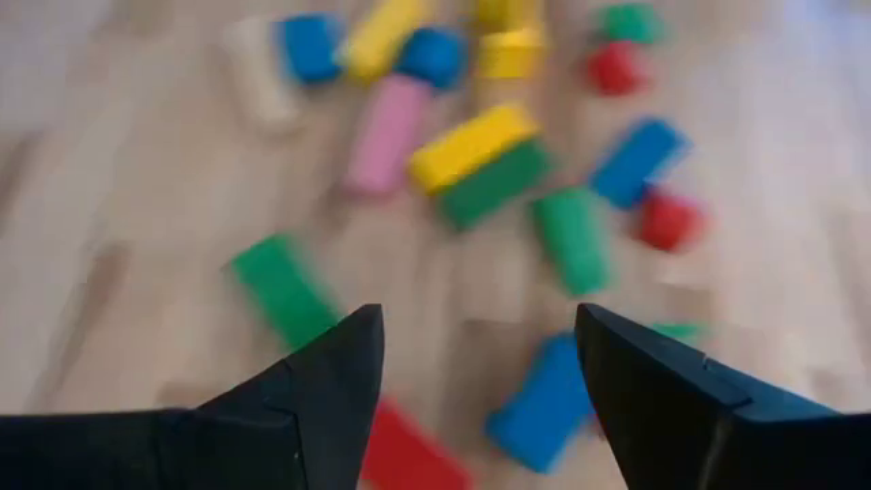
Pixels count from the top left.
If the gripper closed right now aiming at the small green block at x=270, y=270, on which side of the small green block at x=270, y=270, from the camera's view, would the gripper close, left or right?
right
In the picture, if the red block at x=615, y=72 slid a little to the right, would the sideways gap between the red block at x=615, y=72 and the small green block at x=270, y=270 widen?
yes
